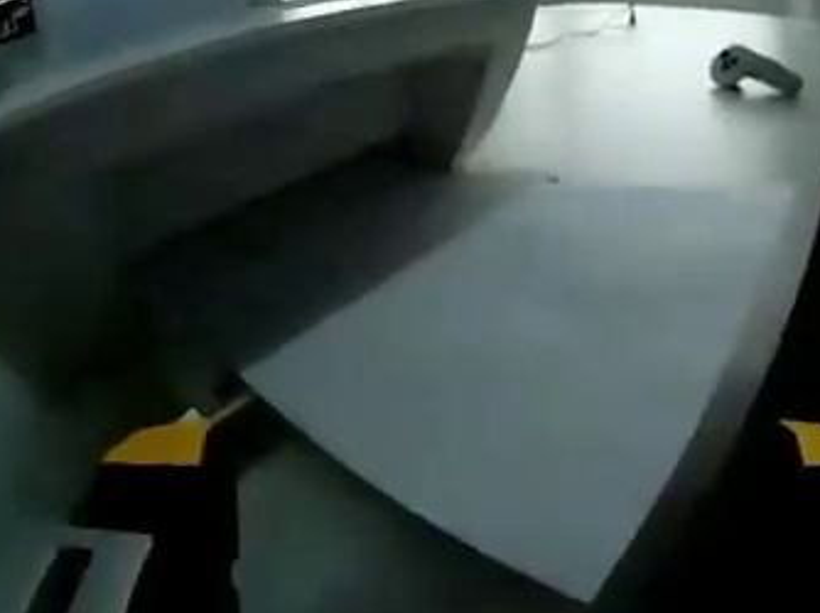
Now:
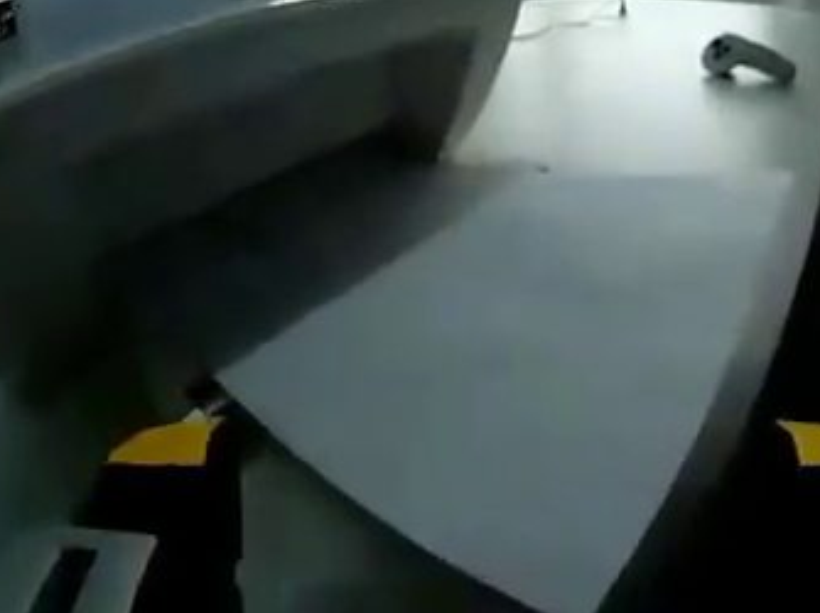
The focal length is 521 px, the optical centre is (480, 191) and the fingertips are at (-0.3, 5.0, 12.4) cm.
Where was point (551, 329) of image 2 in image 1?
[559, 333]
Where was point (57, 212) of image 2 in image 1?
[81, 219]
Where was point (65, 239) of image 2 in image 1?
[91, 242]
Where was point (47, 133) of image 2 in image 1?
[73, 141]
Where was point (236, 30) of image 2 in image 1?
[261, 43]
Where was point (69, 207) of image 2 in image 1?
[88, 214]
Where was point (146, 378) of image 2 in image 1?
[170, 378]
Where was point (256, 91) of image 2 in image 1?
[277, 102]
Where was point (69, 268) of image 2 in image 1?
[95, 270]
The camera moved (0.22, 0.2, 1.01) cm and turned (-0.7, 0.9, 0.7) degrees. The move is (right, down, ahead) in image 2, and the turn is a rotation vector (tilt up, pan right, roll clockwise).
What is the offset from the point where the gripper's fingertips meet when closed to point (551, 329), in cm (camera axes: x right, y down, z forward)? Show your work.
In image 1: (559, 333)
Lens distortion: small
Corrected for the turn = (559, 333) rotated by (0.7, -0.9, -0.7) degrees = (552, 325)
Disparity in y = 325 - 329 = -4 px, too small to triangulate
Depth by eye ≈ 16.5 cm
Right of the camera = (x - centre x) * depth / focal length = (551 - 480) * 16.5 / 521 = 2.2 cm
Down from the camera = (y - centre y) * depth / focal length = (329 - 191) * 16.5 / 521 = 4.4 cm
From the fingertips = (right, down, depth) - fingertips = (2.2, 4.4, 16.5) - (-0.3, 5.0, 12.4) = (2.5, -0.6, 4.1) cm
Would the fingertips close on that exact spot? no
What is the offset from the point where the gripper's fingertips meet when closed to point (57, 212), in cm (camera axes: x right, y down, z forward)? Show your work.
In image 1: (81, 219)
Lens distortion: too large to triangulate
Depth by eye ≈ 15.3 cm
Right of the camera ≈ -16.5 cm
Down from the camera ≈ 0.8 cm
From the fingertips = (right, down, depth) - fingertips = (-16.5, 0.8, 15.3) - (-0.3, 5.0, 12.4) = (-16.2, -4.2, 2.9) cm
Would the fingertips close on that exact spot? no
